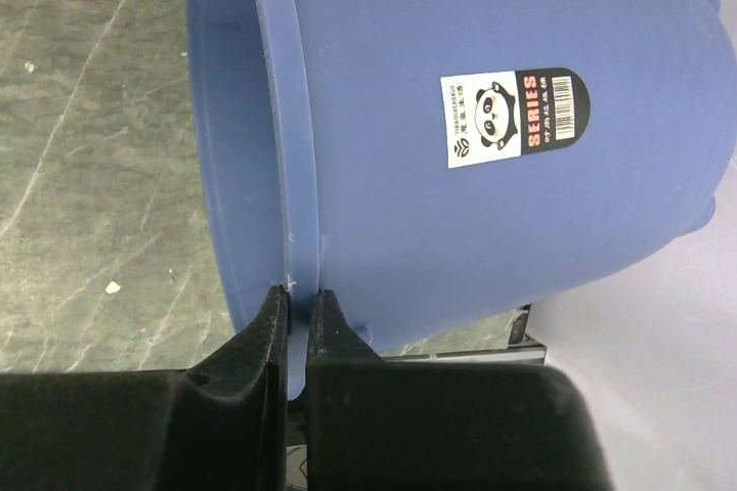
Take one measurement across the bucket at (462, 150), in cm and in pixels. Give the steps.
True span ~ 24.1 cm
Edge pixels: (206, 197), (711, 197)
Apparent span = 711 - 206 = 505 px
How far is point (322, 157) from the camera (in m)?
0.128
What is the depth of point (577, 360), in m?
0.515
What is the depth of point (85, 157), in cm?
31.1
